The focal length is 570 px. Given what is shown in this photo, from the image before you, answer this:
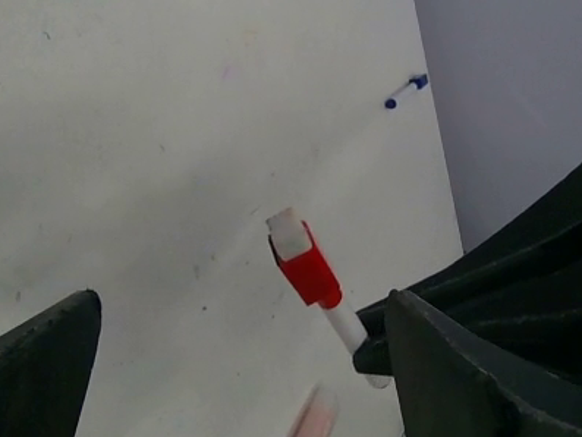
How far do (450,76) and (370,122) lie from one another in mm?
246

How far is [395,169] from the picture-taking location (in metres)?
0.545

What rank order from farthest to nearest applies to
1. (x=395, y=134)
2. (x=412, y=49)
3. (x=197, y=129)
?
1. (x=412, y=49)
2. (x=395, y=134)
3. (x=197, y=129)

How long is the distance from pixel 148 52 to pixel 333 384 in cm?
26.4

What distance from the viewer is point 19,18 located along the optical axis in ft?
0.699

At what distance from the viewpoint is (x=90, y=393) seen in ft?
0.766

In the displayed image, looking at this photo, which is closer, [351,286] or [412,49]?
[351,286]

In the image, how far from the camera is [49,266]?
0.722 feet

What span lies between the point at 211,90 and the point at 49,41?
0.104m

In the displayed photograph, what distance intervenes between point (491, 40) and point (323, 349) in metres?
0.444

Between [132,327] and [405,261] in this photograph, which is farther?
[405,261]

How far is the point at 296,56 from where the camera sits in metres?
0.396

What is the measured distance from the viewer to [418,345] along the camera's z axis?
11.9 cm

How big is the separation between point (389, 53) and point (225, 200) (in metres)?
0.308

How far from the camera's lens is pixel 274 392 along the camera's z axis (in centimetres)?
35.0

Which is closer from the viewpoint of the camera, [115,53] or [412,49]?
[115,53]

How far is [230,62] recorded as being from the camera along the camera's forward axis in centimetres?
32.9

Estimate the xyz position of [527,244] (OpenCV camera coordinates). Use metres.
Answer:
(0.082, 0.009, 0.199)

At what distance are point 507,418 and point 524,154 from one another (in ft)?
2.231

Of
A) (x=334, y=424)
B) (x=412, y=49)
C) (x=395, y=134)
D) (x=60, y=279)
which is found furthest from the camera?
(x=412, y=49)

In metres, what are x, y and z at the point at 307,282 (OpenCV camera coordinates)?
(0.005, 0.018, 0.166)

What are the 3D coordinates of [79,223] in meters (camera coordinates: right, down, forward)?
(-0.087, 0.002, 0.234)

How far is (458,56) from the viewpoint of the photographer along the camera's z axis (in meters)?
0.682
